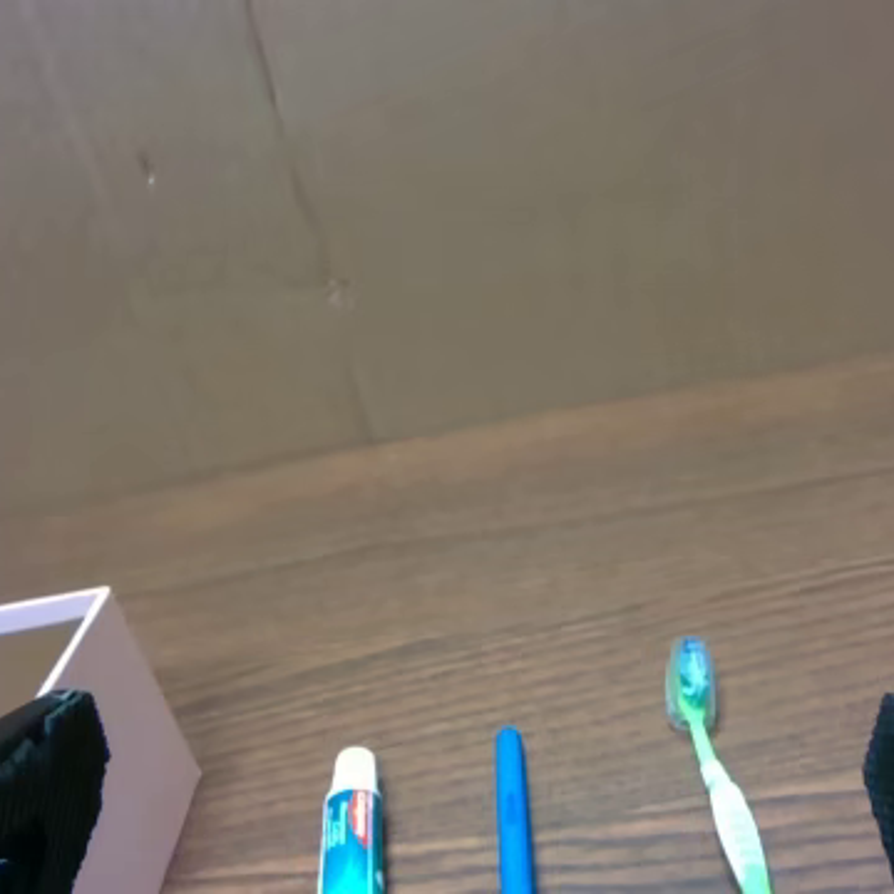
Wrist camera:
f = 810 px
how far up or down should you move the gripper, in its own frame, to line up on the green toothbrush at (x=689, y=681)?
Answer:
15.1 cm down.
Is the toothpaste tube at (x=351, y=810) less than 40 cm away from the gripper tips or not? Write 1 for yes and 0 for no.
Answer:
1
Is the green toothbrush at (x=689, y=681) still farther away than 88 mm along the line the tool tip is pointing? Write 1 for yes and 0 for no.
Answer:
1
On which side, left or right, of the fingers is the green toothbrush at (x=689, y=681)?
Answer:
Right.
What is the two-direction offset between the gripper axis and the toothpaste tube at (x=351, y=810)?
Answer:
4.6 cm left, then 17.5 cm down.
